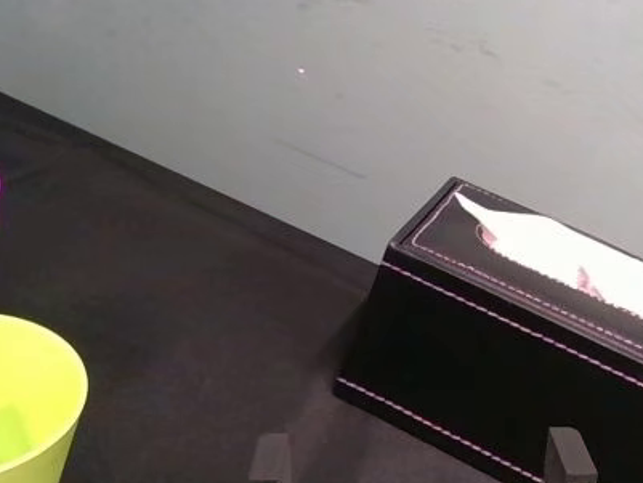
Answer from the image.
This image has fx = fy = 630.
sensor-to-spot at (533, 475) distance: 12 inches
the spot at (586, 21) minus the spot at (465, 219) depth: 9 inches
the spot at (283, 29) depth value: 28 inches
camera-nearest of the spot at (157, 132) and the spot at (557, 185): the spot at (557, 185)
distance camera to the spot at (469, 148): 26 inches
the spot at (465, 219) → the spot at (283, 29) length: 18 inches
